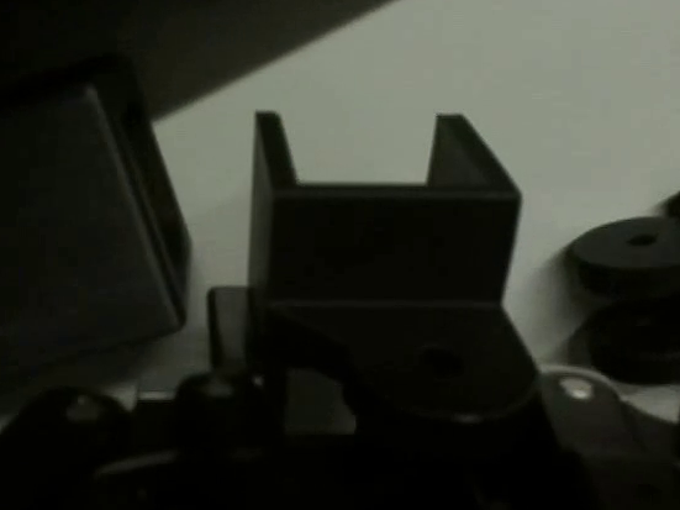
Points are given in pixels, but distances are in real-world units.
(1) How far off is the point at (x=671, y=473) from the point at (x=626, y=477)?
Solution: ~5 millimetres
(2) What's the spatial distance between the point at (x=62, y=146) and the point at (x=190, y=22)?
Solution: ~48 millimetres
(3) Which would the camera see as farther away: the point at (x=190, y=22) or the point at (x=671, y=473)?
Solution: the point at (x=190, y=22)
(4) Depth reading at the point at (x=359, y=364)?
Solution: ~120 millimetres
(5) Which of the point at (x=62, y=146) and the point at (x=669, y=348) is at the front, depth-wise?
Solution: the point at (x=62, y=146)
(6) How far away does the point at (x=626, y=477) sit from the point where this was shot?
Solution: ~107 millimetres
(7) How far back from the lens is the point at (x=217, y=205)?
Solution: ~192 millimetres
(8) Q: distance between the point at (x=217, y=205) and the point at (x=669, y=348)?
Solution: ~95 millimetres
